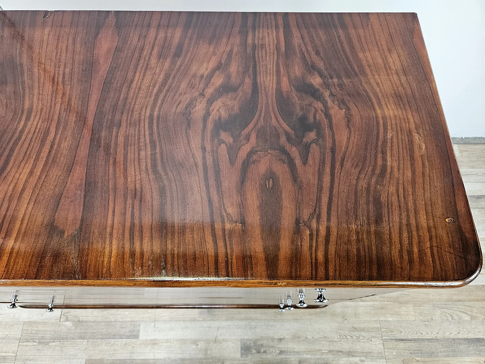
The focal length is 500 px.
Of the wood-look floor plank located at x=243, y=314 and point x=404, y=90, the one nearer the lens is point x=404, y=90.
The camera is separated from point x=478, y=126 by 1.9 metres.
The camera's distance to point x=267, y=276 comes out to 1.0 metres.
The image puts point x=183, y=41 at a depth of 1.2 metres.
